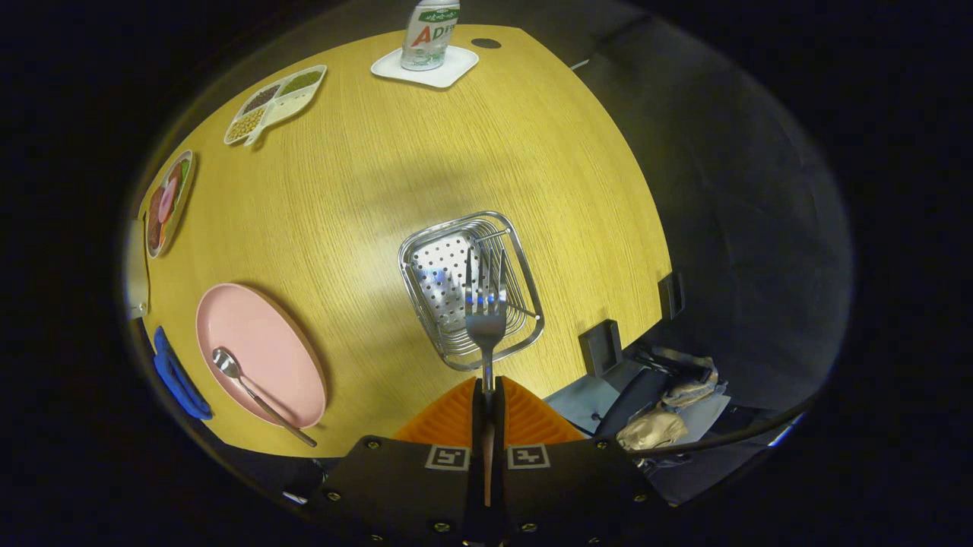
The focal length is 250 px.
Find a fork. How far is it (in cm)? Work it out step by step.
Pixel: (477, 317)
Opposite edges: (465, 322), (505, 322)
Size in pixels = 505 − 465 = 40 px
Real size ≈ 2.4 cm
Distance = focal length × real size / size in pixels = 250 × 2.4 / 40 = 15.0 cm
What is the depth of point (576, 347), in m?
0.297
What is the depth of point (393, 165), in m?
0.224
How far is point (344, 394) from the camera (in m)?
0.210
